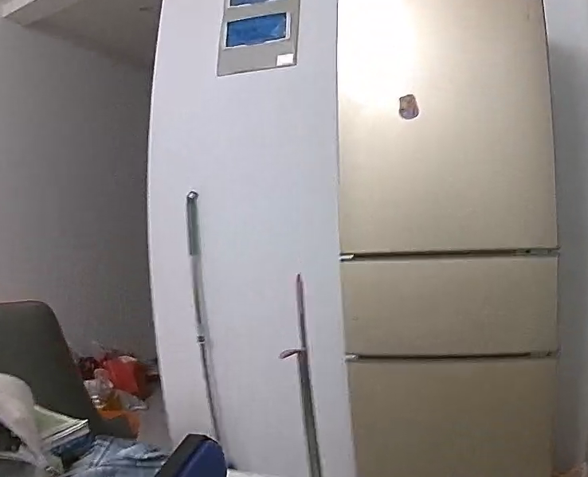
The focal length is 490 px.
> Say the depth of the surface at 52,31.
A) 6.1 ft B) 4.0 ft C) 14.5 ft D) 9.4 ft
D
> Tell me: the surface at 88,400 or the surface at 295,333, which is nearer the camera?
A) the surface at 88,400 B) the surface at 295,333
A
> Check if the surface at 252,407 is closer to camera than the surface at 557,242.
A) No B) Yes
A
